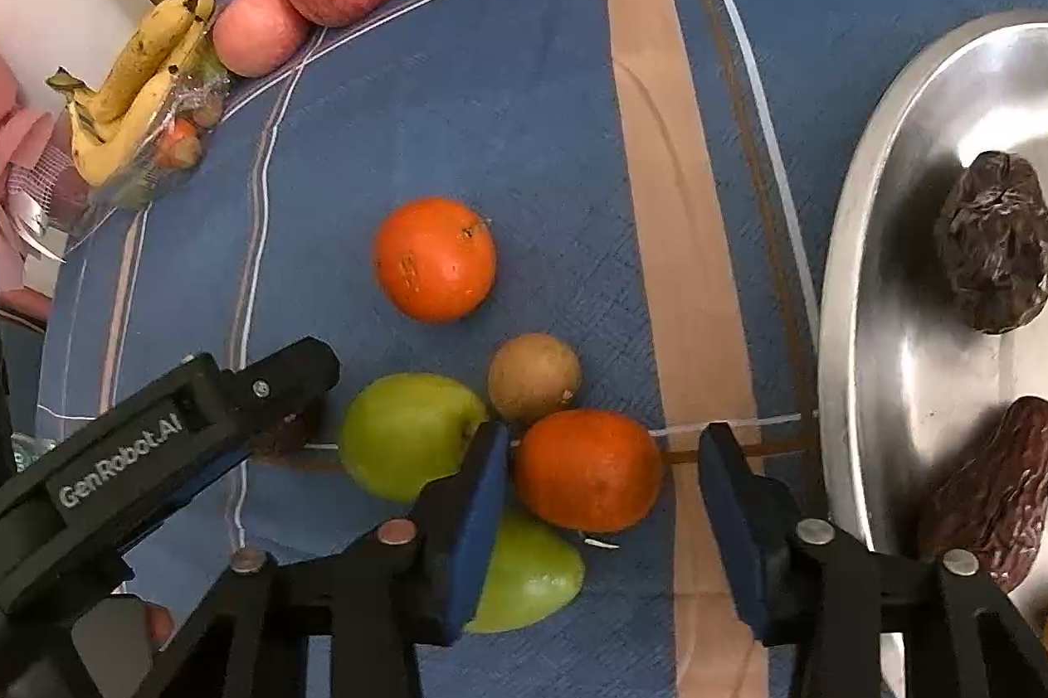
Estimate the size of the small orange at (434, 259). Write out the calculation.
Actual size ≈ 3.7 cm
Opposite edges: (434, 197), (434, 322)
Size in pixels = 322 - 197 = 125 px
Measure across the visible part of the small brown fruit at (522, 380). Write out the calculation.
Actual size ≈ 2.5 cm
Opposite edges: (489, 394), (577, 358)
Size in pixels = √((577 - 489)² + (394 - 358)²) = 95 px
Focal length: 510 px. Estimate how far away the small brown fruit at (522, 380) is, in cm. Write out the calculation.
Depth = focal length · actual size / size in pixels = 510 · 2.5 / 95 = 13.4 cm
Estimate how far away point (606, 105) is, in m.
0.162
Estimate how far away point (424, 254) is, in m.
0.136
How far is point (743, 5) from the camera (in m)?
0.158
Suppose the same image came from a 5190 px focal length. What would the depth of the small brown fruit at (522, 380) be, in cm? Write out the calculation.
Depth = focal length · actual size / size in pixels = 5190 · 2.5 / 95 = 136.6 cm
